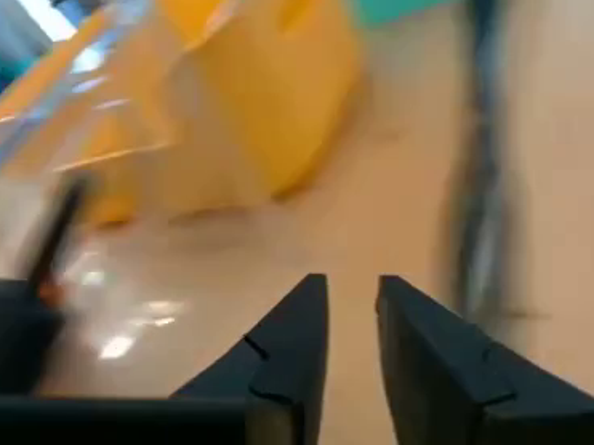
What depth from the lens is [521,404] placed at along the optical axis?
0.058 m

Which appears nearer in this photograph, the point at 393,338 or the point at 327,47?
the point at 393,338

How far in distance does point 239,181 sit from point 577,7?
168 mm

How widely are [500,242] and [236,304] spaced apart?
10.0 centimetres

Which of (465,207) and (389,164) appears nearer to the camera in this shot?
(465,207)

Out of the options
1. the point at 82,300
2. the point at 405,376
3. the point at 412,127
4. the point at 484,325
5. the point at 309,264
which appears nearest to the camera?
the point at 405,376

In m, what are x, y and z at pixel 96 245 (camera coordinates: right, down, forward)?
(-0.114, 0.013, 0.297)

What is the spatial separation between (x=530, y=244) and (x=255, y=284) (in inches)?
4.03

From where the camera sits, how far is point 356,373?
0.511 ft

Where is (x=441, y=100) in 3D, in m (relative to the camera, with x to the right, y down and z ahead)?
(0.063, -0.054, 0.226)

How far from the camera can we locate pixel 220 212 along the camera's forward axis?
25.6 cm

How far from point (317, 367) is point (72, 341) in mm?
202

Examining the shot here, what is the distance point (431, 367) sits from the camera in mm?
72

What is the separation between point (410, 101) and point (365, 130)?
24 mm

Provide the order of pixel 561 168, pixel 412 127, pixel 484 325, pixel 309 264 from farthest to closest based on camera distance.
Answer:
1. pixel 412 127
2. pixel 309 264
3. pixel 561 168
4. pixel 484 325

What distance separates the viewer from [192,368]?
0.192 metres

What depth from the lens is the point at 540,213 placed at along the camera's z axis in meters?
0.160

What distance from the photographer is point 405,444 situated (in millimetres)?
86

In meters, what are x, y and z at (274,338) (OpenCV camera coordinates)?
(-0.003, 0.017, 0.075)

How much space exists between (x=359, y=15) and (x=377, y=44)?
24mm

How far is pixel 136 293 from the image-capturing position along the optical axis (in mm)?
245

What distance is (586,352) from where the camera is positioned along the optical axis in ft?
0.414

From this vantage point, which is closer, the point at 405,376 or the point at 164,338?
the point at 405,376
